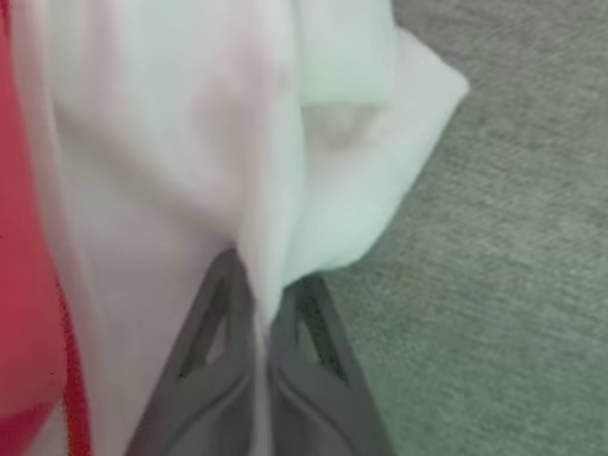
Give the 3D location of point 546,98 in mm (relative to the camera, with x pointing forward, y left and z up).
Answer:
(106, -35, 19)

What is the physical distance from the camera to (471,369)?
0.10 metres

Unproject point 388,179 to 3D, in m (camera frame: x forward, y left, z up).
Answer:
(0.099, -0.011, 0.007)

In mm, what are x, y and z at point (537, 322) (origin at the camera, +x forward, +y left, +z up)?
(102, -32, -13)

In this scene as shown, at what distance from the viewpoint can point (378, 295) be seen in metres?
0.10

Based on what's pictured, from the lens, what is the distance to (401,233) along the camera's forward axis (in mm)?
105

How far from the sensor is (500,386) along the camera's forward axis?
0.332 ft

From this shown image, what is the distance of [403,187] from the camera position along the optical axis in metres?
0.10

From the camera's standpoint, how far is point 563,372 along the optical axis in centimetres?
10.1

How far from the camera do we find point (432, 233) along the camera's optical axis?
105 mm

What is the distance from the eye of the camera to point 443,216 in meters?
0.10

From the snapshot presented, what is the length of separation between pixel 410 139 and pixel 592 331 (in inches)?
1.43

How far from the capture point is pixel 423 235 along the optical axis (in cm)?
10.5
